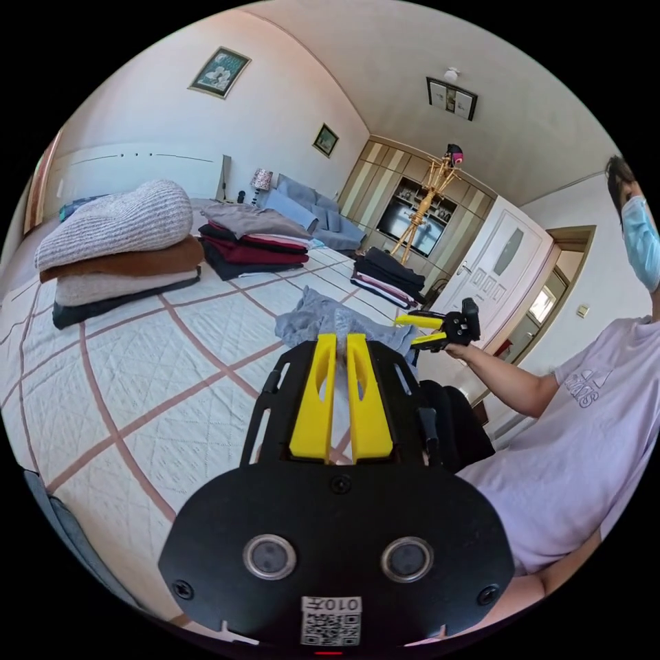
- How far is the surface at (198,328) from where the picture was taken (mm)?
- The depth is 339 millimetres.
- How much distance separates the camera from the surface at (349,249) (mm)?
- It's about 3656 millimetres away.
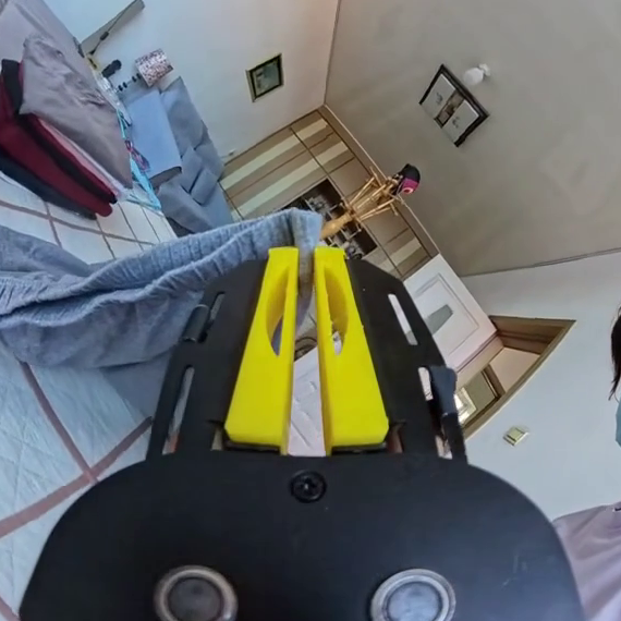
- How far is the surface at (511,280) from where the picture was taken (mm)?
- The depth is 3260 millimetres.
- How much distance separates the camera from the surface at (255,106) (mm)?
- It's about 3483 millimetres away.
